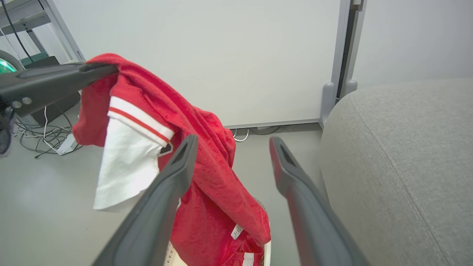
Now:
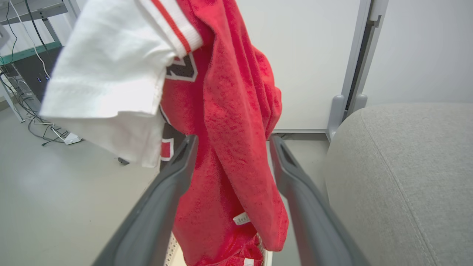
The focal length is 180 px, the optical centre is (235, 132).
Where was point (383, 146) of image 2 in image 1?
[373, 126]
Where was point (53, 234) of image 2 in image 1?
[51, 246]
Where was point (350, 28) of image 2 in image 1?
[334, 13]
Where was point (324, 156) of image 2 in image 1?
[318, 145]
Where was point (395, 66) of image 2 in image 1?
[382, 49]
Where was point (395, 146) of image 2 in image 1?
[386, 124]
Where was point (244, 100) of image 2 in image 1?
moved
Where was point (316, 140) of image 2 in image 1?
[310, 130]
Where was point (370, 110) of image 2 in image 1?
[359, 93]
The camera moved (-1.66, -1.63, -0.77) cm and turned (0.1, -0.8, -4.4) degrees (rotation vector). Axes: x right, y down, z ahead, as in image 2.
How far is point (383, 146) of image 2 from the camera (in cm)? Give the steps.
Match in image 1: (373, 126)
Lens distortion: small
With the camera's turn undone = (373, 126) rotated by (-0.1, 0.8, 4.4) degrees = (377, 137)
Parallax in y = 137 - 146 = -9 px, too small to triangulate
Depth: about 31.3 cm
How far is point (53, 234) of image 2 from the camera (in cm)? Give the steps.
Match in image 1: (51, 246)
Lens distortion: too large to triangulate
Depth: about 61.1 cm
